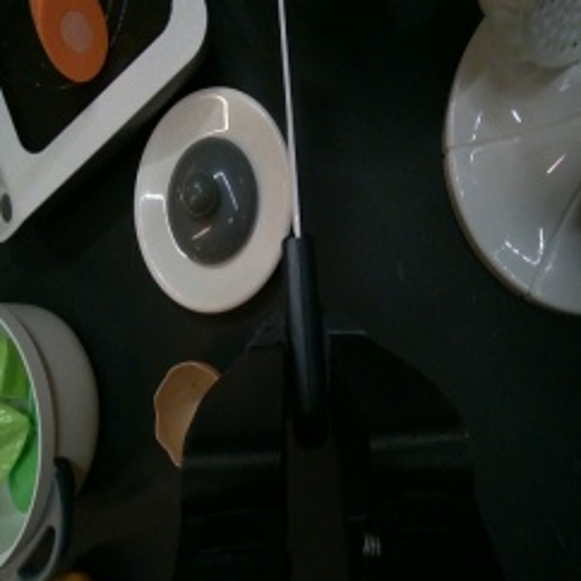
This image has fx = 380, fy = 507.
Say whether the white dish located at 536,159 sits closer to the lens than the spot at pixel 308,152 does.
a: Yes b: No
a: Yes
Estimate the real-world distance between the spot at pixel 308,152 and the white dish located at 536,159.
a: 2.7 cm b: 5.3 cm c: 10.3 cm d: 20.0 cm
c: 10.3 cm
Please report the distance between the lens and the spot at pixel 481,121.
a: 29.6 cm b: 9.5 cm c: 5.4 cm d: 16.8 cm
d: 16.8 cm
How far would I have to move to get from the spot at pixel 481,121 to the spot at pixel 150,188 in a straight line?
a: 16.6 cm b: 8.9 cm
a: 16.6 cm
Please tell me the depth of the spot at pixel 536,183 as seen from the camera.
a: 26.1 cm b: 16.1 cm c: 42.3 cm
b: 16.1 cm
